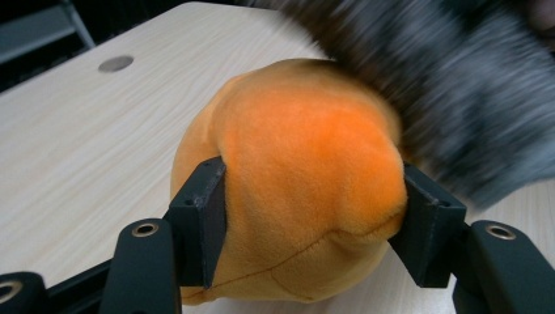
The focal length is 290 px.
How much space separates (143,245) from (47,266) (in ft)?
0.662

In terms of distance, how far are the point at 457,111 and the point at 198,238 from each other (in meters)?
0.104

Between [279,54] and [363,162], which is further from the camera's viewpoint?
[279,54]

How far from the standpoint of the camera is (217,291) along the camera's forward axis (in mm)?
95

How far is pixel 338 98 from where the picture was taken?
0.286 feet

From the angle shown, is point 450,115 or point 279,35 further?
point 279,35

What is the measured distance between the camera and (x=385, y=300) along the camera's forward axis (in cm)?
16.7

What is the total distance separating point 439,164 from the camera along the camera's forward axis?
0.118 m

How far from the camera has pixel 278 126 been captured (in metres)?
0.083

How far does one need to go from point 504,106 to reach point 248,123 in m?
0.094

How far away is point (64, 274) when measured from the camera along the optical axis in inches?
7.65

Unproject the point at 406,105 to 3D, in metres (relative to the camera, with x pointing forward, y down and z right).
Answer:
(0.112, -0.021, 0.051)

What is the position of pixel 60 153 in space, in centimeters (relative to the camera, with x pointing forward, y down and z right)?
(28.2, -0.4, -21.7)

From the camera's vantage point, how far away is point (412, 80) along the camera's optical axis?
11.0 cm

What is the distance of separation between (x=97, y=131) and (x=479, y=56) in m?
0.334

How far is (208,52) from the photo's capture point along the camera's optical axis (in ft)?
1.346

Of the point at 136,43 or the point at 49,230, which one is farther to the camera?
the point at 136,43

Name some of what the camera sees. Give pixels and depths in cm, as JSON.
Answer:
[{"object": "orange plush", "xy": [308, 182], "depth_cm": 7.8}]
